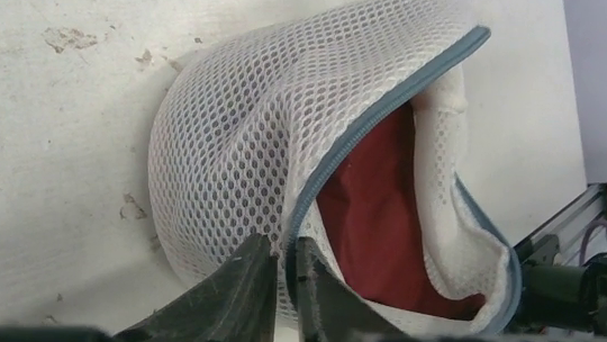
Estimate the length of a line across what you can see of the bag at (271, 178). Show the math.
Physical span ≈ 15.3 cm
Endpoints: (151, 194), (462, 154)
Span in the image = √((462 − 151)² + (194 − 154)²) = 314 px
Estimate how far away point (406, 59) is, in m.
0.174
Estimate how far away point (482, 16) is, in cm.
47.6
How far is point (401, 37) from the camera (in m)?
0.187
